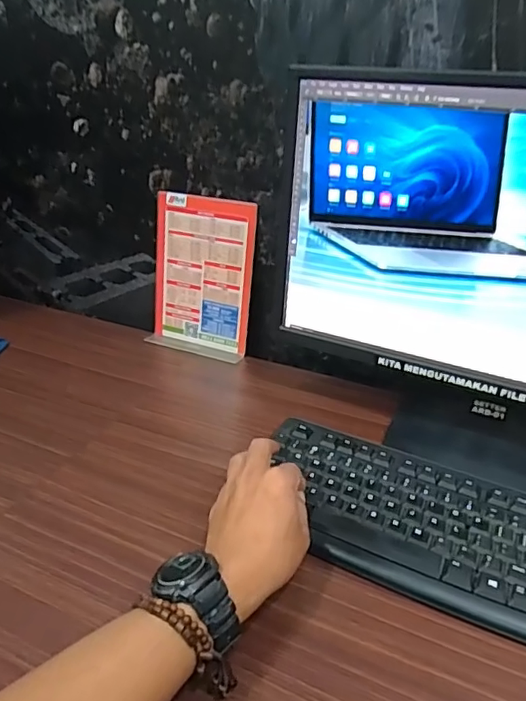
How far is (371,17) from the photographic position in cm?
55.7

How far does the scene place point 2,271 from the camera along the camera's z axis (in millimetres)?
952

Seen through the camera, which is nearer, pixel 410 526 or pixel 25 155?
pixel 410 526

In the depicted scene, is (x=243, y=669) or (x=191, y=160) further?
(x=191, y=160)

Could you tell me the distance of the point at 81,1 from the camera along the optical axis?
68.1cm

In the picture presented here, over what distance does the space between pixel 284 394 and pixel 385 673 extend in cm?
36.5

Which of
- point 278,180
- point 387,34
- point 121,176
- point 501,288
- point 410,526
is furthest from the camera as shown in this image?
point 121,176

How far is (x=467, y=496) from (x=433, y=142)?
324 millimetres

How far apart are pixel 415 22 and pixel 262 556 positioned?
0.530 metres

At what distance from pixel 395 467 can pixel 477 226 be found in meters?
0.240

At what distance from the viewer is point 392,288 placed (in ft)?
1.808

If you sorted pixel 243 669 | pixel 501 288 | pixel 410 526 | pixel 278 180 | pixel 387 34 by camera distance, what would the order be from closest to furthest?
pixel 243 669 < pixel 410 526 < pixel 501 288 < pixel 387 34 < pixel 278 180

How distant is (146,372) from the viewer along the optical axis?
2.305 feet

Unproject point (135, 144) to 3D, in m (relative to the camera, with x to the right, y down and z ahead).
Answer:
(-0.175, -0.282, 0.728)

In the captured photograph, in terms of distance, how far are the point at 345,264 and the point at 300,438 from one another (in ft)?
0.623

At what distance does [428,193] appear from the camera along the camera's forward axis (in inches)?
19.76

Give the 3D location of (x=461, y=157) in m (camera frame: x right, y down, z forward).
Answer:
(0.177, -0.173, 0.478)

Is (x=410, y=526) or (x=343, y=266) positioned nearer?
(x=410, y=526)

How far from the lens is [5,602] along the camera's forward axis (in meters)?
0.395

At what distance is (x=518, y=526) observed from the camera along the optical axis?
1.502ft

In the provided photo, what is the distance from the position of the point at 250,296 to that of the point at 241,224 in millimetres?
98

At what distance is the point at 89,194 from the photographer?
31.26 inches

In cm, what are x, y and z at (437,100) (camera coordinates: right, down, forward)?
(15.4, -22.0, 47.2)
